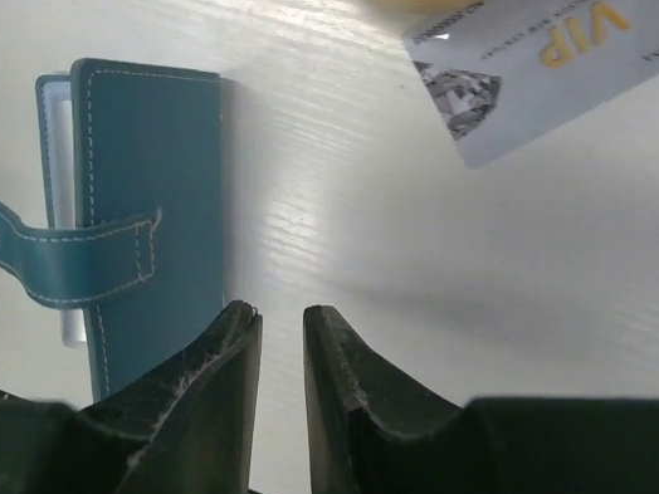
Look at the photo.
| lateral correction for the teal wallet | left |
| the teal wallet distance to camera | 0.16 m |
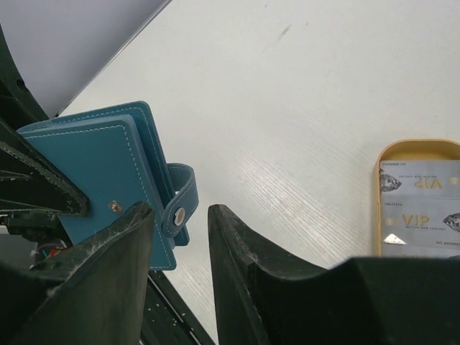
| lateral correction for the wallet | left |
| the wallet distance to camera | 0.16 m |
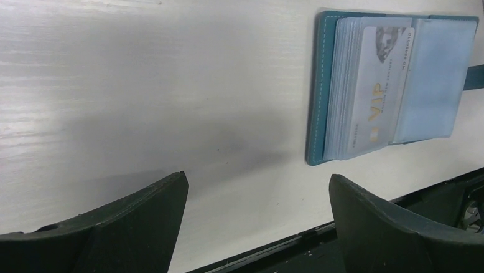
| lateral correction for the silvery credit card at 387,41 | right |
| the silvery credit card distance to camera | 0.18 m |
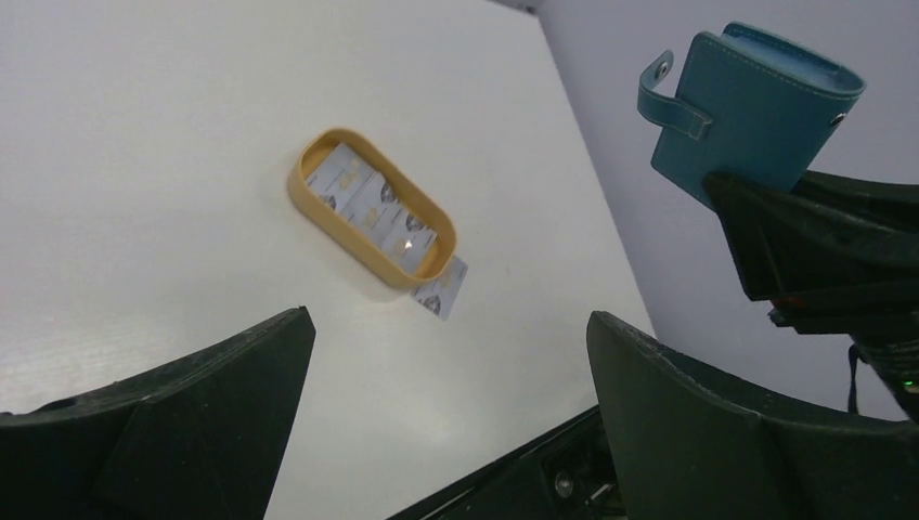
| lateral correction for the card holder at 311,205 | left |
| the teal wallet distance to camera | 0.23 m |
